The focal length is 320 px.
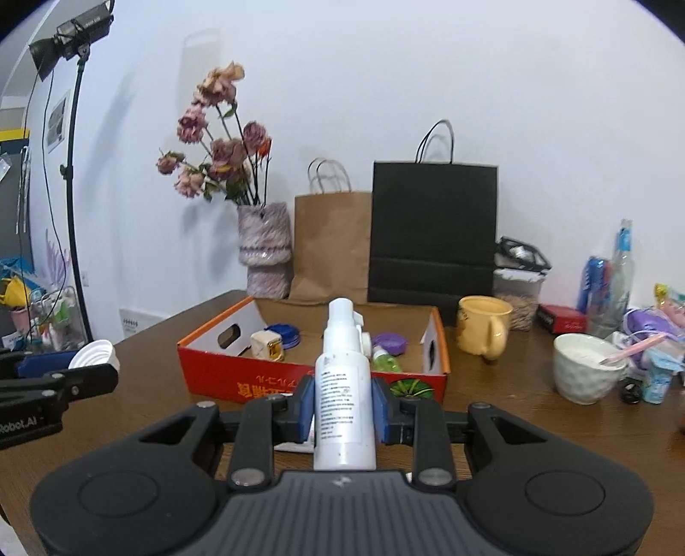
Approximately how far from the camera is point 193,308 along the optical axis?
2.370 feet

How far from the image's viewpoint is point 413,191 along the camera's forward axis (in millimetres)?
576

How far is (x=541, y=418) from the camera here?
0.320 meters

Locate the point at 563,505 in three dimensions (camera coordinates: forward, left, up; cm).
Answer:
(4.0, -4.1, -3.7)

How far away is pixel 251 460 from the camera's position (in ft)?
0.205

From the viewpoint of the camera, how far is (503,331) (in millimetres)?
433

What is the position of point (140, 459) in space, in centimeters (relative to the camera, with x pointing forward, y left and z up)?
(5.4, 4.5, -3.3)

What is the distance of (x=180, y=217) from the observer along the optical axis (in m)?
0.924

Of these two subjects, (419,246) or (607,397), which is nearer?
(607,397)

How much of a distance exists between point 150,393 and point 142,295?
3.076 feet

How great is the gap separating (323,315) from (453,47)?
68.4 cm

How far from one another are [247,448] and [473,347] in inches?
19.06

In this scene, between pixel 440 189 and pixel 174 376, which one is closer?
pixel 174 376

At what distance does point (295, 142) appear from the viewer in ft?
2.379

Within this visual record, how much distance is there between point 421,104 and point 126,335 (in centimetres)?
146.4

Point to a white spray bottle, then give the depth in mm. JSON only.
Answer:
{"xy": [345, 387], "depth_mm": 129}

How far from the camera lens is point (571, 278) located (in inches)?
23.62

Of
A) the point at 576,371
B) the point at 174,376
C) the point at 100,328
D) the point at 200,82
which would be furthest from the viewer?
the point at 100,328
